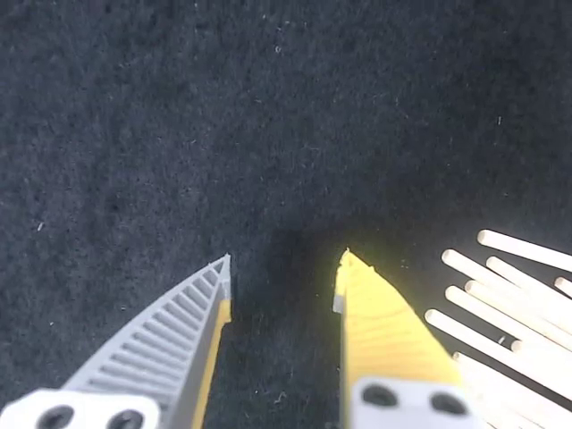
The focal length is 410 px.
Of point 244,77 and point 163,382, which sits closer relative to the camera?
point 163,382

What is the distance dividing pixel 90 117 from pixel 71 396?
92 mm

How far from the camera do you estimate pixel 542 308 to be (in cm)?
14.6

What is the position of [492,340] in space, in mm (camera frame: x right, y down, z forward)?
(80, 48, 151)

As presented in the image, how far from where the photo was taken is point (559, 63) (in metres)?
0.139

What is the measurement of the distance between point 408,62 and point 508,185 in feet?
0.182

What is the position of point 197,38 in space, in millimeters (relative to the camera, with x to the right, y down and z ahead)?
(-25, -55, 133)

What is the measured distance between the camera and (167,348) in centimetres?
9.0

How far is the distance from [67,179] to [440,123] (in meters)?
0.128

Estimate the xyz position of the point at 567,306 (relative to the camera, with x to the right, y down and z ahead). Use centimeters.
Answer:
(10.5, 3.5, 14.6)

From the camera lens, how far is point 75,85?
0.438 feet

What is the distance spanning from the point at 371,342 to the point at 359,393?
0.017 m

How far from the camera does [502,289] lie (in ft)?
0.478

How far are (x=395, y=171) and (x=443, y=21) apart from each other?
2.02 inches

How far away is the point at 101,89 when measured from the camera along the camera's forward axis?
0.134 meters

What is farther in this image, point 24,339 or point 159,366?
point 24,339

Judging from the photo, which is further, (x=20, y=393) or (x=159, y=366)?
(x=20, y=393)

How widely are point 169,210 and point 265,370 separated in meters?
0.068

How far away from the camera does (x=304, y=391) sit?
0.495 ft

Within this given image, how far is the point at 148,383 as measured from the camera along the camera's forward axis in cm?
8.1

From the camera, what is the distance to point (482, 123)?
0.140 metres
